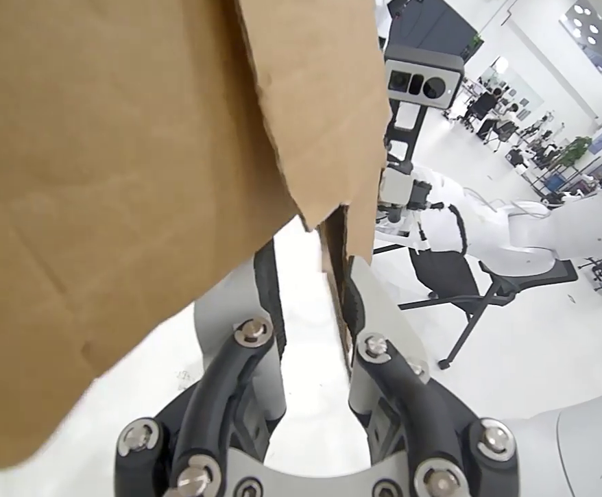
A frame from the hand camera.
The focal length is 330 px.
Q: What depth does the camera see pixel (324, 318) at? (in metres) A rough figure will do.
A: 0.6m
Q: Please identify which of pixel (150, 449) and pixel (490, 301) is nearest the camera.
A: pixel (150, 449)
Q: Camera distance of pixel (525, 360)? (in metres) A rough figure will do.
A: 2.3m
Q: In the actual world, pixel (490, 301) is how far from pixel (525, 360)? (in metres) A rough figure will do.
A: 1.4m
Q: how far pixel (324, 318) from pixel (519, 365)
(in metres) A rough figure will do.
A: 2.3m
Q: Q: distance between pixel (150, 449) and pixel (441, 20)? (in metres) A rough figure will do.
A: 6.7m
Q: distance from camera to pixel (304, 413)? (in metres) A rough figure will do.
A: 0.4m
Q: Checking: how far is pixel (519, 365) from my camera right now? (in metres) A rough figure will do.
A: 2.2m
